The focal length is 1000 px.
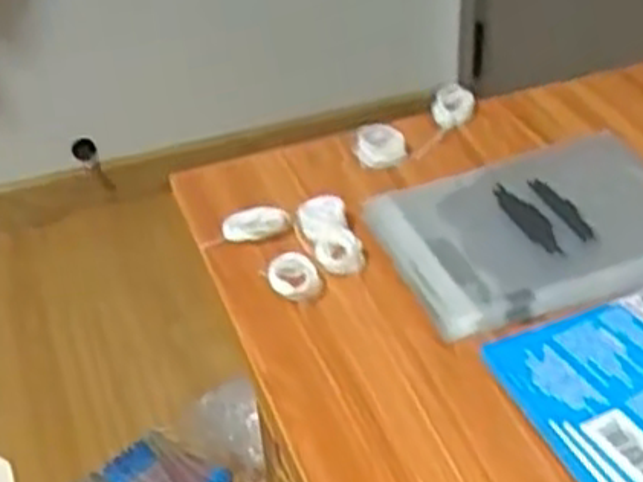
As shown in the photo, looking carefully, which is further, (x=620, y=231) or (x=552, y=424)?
(x=620, y=231)

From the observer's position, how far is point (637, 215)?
23.62 inches

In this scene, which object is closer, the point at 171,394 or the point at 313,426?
the point at 313,426

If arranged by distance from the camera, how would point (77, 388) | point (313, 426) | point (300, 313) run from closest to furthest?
point (313, 426), point (300, 313), point (77, 388)

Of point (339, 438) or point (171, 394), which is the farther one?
point (171, 394)

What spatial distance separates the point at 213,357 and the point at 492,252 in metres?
1.332

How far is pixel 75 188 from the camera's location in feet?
6.797

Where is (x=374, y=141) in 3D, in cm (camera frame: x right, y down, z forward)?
(3.7, -6.8, 68.8)

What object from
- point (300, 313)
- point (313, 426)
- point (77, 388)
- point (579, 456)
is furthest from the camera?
point (77, 388)

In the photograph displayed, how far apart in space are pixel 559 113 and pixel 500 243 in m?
0.162

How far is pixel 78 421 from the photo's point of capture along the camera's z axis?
6.226ft

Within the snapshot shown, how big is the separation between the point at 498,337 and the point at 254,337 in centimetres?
13.0

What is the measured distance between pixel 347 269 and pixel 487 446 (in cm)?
15.3

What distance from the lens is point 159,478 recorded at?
4.422 ft

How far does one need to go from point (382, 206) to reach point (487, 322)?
0.113m

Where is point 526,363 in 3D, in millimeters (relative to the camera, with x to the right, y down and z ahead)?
(106, 64, 510)

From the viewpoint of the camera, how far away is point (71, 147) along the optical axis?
1977 mm

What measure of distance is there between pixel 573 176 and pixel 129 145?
1464mm

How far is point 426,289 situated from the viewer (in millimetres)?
570

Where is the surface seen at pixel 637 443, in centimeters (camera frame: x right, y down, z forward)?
(15.0, 9.6, 46.2)

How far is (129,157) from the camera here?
201.4 cm

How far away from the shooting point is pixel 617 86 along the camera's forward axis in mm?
725

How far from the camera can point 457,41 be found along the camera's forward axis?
2128mm
